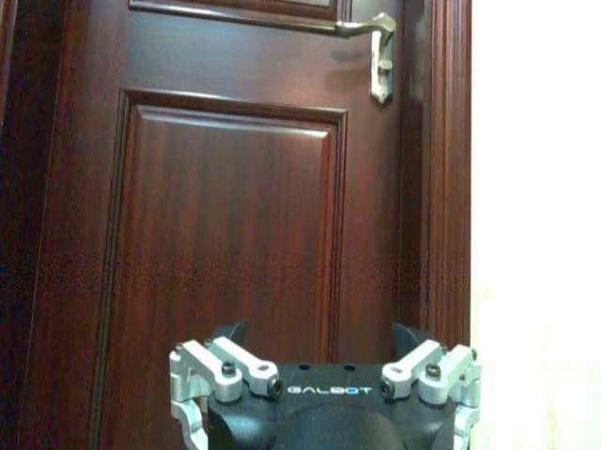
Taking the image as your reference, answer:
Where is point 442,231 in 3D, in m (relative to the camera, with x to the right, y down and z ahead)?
(0.222, 0.004, 0.494)

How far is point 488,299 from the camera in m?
0.506

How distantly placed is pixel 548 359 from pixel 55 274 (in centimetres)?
86.7

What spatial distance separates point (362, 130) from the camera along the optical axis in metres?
0.619

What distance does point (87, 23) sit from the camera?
1.946 ft

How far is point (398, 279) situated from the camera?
585 mm

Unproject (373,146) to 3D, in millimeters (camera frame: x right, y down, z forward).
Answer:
(136, -124, 617)

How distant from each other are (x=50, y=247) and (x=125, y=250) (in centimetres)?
13.0

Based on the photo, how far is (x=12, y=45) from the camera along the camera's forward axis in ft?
1.600

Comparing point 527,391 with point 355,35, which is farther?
point 355,35

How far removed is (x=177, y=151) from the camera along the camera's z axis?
59.1cm

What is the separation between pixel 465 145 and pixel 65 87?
0.735 metres

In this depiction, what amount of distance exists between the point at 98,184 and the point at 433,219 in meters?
0.609

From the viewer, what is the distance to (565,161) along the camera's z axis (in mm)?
538

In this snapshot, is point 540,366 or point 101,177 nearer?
point 540,366

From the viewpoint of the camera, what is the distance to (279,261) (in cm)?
59.1

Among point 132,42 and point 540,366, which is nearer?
point 540,366

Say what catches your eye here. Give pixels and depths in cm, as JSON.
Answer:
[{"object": "door panel", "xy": [224, 233], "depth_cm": 58.7}, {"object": "metal lever handle", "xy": [376, 47], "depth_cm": 62.1}]
